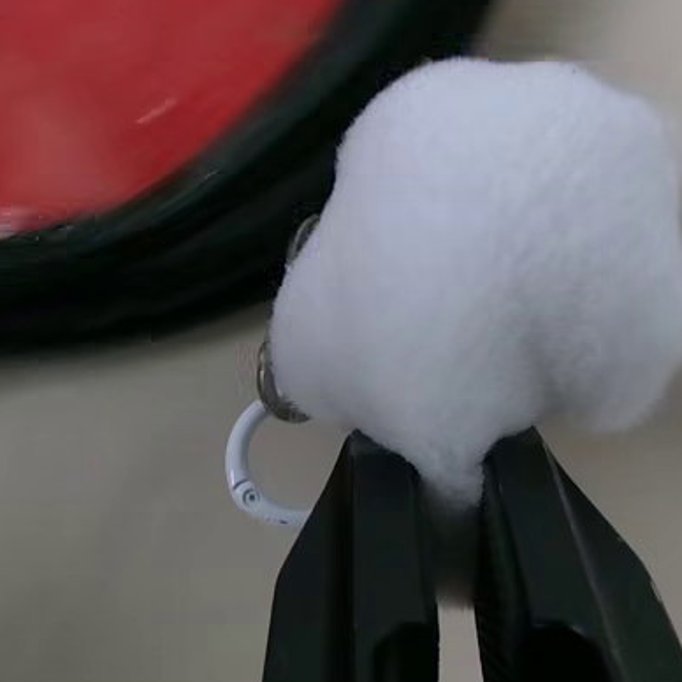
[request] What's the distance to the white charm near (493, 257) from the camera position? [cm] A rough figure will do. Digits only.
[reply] 7
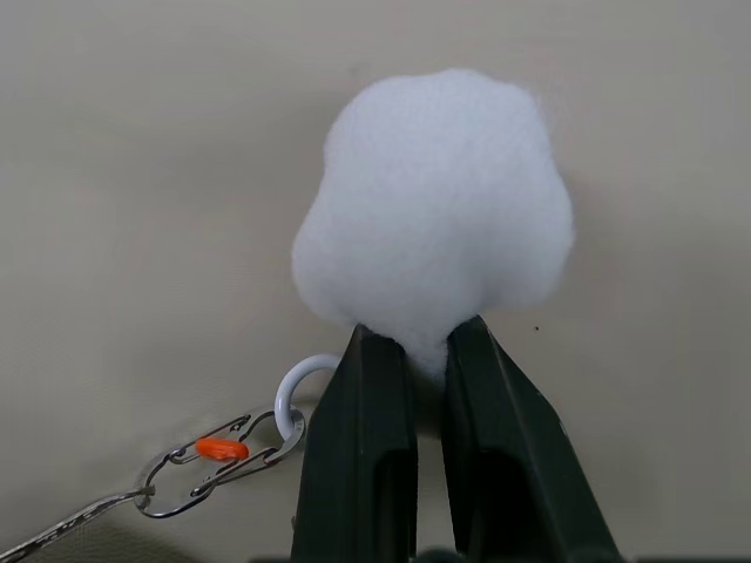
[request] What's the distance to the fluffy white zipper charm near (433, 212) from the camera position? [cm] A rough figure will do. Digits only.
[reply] 7
